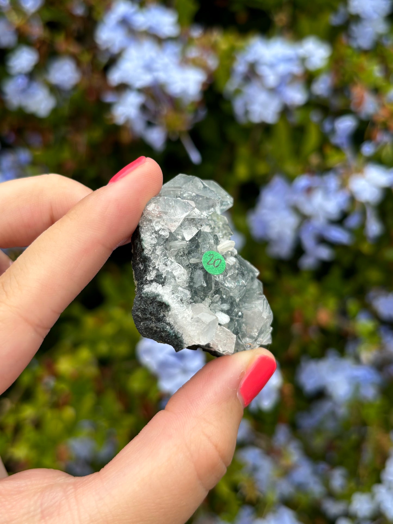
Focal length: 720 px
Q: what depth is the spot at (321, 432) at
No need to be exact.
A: Roughly 566 mm.
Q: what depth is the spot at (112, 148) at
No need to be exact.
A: Roughly 564 mm.
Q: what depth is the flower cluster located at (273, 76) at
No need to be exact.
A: Roughly 485 mm.
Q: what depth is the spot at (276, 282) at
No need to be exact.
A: Roughly 550 mm.
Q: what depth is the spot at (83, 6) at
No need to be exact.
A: Roughly 528 mm.
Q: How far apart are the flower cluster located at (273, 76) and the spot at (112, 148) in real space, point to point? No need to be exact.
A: Roughly 147 mm.
